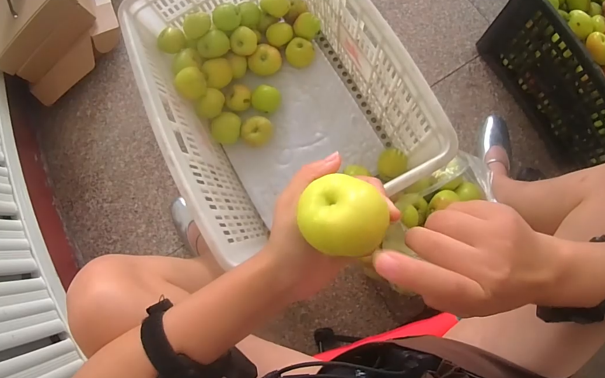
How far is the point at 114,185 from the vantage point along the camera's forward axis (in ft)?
2.616

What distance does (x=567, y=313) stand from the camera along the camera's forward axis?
22.3 centimetres

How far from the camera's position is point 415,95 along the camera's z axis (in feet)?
1.597

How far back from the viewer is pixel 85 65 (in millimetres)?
767

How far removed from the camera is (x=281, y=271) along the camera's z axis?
23.7 centimetres

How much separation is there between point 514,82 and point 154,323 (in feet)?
2.737

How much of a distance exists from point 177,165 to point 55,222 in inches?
21.77

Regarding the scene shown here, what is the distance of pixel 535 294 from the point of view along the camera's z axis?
191 mm

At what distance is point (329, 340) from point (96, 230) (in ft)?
2.009

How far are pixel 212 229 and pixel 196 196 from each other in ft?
0.173

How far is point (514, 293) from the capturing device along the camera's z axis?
7.12 inches

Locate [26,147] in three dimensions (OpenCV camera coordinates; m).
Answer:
(-0.852, -0.110, 0.859)

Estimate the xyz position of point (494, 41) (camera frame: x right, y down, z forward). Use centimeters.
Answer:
(43.2, -32.4, 66.7)

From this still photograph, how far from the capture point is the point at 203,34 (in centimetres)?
64.4

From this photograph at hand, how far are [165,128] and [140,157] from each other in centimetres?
33.2

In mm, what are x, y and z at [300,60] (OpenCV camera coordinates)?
(-4, -271, 724)

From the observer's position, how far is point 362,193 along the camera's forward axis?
0.213m
